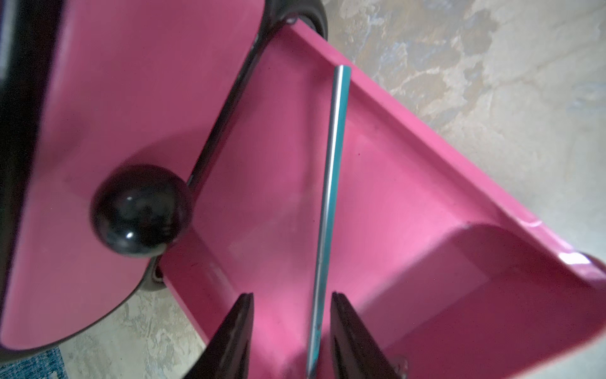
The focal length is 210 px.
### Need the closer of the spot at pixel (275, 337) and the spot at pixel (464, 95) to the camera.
The spot at pixel (464, 95)

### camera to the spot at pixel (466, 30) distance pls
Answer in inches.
4.1 inches

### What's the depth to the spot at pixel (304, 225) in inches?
5.6 inches

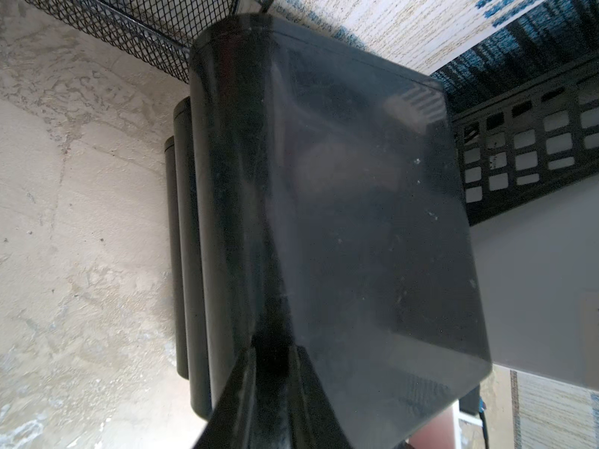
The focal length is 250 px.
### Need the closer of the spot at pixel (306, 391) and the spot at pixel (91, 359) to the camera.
The spot at pixel (306, 391)

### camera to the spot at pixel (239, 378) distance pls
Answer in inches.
2.9 inches

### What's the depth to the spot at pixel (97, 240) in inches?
7.7 inches

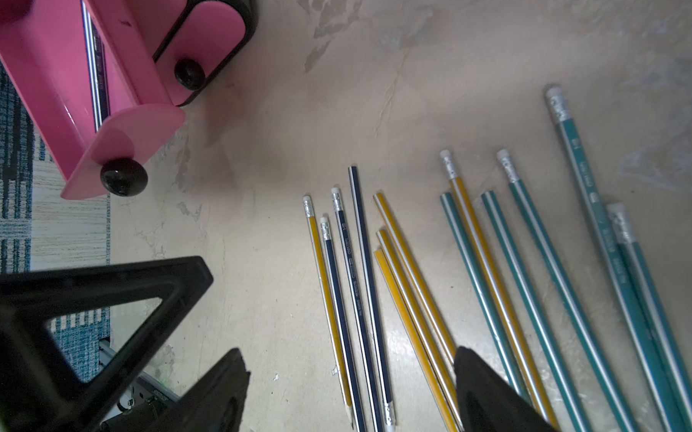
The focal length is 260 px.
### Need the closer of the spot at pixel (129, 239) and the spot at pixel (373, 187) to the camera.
The spot at pixel (373, 187)

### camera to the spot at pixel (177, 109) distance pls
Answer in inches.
7.5 inches

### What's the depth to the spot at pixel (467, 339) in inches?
6.5 inches

